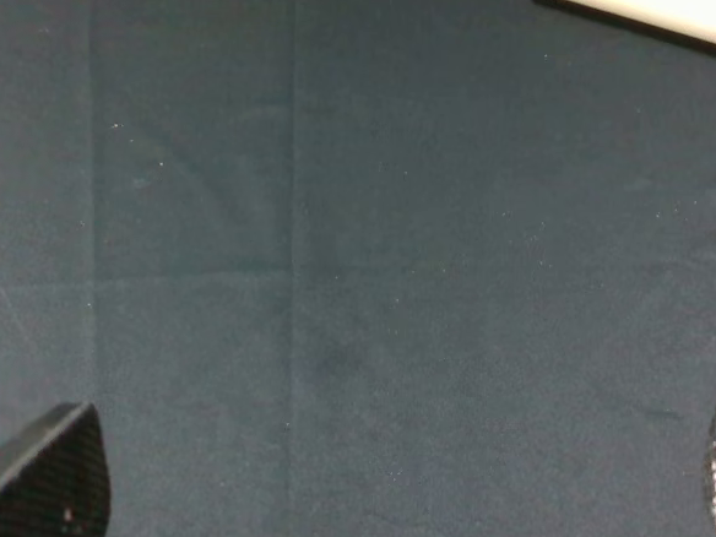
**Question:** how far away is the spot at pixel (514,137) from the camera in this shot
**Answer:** 43.9 cm.

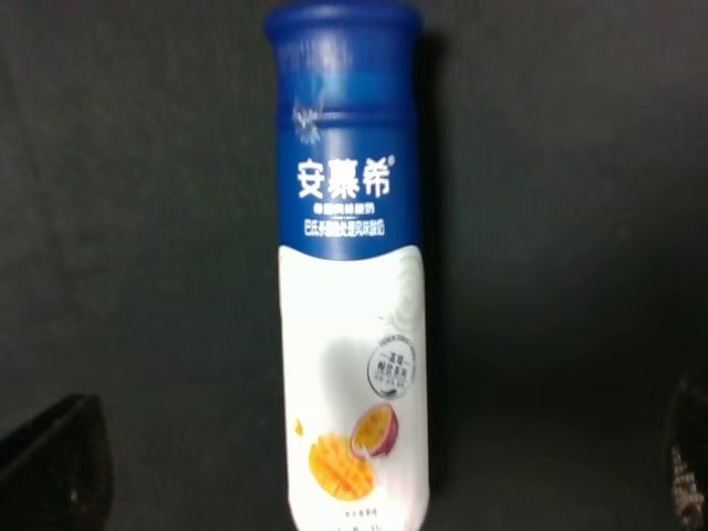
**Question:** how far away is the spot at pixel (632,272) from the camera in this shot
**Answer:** 25.8 cm.

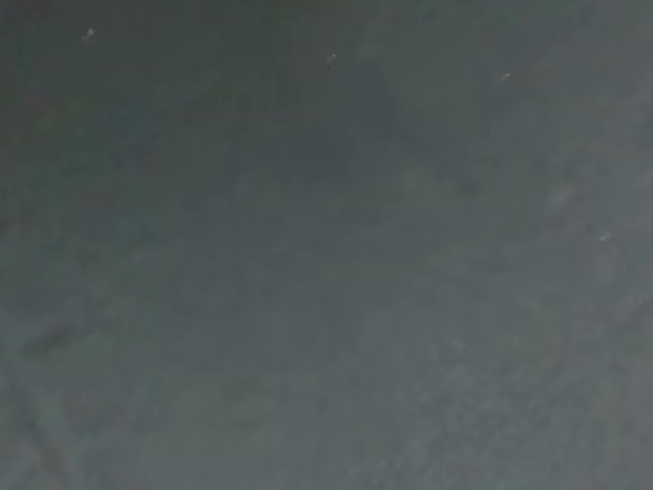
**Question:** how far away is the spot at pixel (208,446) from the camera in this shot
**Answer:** 40.9 cm.

